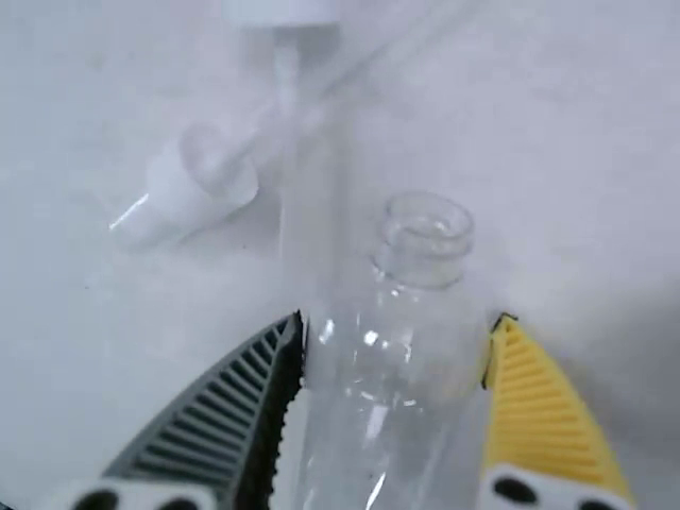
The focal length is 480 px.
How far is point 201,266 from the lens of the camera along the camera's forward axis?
6.41 inches

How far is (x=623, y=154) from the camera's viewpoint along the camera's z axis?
94mm

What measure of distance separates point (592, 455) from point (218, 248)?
0.380 ft

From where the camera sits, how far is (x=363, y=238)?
12.8 cm

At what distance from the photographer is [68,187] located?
17.1 cm

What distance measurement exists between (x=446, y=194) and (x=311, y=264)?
0.047m

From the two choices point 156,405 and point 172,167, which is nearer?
point 172,167

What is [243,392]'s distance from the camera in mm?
101

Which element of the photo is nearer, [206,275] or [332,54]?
[332,54]

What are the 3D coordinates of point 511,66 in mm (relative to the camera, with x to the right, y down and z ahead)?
(33, -38, 94)

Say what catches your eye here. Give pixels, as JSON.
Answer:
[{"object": "uncapped bottle", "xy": [422, 278]}]

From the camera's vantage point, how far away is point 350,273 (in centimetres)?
13.4

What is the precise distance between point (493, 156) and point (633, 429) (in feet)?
0.270

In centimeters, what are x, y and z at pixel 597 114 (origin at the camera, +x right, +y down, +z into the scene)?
(4.9, -2.8, 9.3)

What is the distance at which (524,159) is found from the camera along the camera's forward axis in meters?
0.102

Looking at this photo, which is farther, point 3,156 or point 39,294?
point 39,294

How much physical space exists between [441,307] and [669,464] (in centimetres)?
7.4

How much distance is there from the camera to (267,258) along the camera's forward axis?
0.148 m
